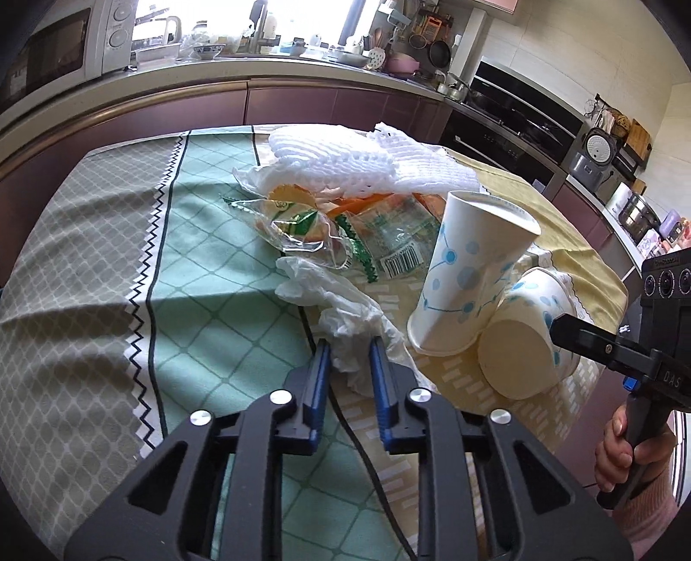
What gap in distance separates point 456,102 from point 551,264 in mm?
1553

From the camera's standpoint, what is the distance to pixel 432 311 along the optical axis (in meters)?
0.133

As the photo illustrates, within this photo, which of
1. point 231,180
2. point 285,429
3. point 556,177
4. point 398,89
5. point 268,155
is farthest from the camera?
point 556,177

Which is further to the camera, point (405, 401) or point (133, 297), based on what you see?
point (133, 297)

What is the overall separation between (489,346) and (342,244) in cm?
10.9

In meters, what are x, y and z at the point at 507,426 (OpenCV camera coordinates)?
(0.047, 0.043, 0.058)

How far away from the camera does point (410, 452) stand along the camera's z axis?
2.60 inches

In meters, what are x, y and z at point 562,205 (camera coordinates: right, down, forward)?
(1.301, -0.445, 1.178)

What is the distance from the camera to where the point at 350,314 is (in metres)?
0.121

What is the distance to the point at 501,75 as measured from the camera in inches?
50.11

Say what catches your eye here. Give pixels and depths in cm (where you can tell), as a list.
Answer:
- white foam net [346, 160]
- microwave [56, 48]
- kitchen counter [259, 74]: 47.9 cm
- crumpled clear plastic glove [333, 302]

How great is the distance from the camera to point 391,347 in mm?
121

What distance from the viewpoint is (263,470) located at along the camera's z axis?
0.048m

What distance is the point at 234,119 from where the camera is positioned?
525 mm

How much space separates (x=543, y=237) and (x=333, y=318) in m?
0.389

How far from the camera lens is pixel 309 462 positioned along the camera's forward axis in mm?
89

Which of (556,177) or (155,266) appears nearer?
(155,266)

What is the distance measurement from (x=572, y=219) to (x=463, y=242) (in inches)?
67.29
